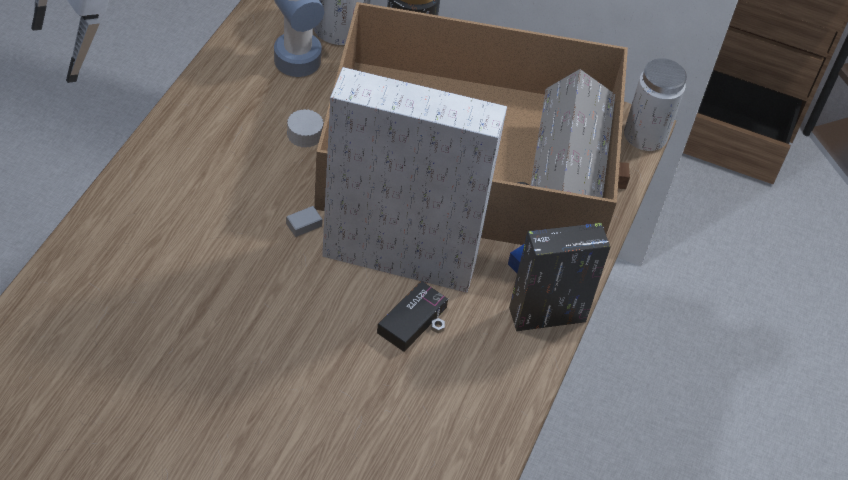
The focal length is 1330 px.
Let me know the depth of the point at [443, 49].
6.5 ft
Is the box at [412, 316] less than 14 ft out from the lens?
yes
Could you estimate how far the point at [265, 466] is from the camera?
5.2 ft
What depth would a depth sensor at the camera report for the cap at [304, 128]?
6.2 ft
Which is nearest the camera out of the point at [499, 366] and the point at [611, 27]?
the point at [499, 366]
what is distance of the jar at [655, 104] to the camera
6.2 ft
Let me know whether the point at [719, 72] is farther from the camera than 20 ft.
no
